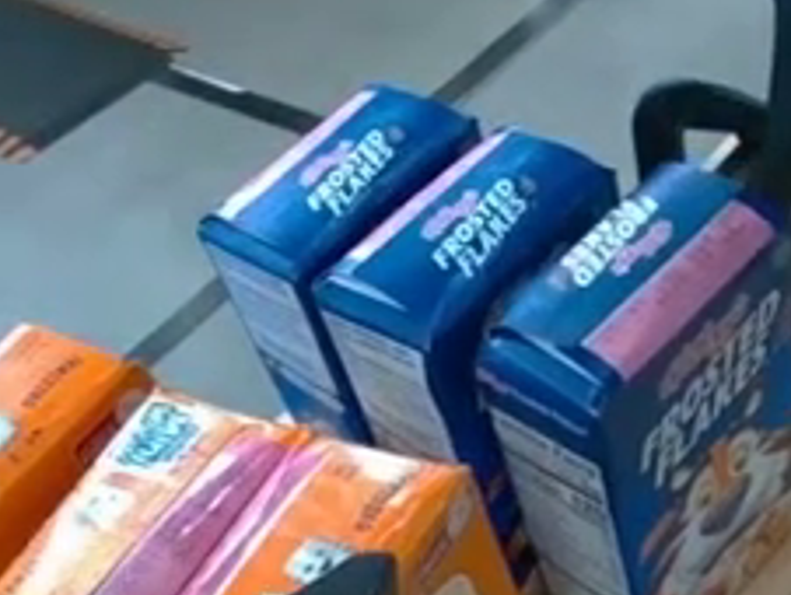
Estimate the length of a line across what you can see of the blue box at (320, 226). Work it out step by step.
Actual size ≈ 8.6 cm
Edges: (269, 374), (369, 90)
Size in the image = √((369 − 269)² + (374 − 90)²) = 301 px
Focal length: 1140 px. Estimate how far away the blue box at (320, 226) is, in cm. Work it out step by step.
Depth = focal length × actual size ÷ size in the image = 1140 × 8.6 ÷ 301 = 32.6 cm
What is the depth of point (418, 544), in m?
0.223
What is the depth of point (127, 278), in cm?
224.3
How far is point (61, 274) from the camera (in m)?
2.293
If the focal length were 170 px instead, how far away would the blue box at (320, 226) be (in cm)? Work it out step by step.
Depth = focal length × actual size ÷ size in the image = 170 × 8.6 ÷ 301 = 4.9 cm
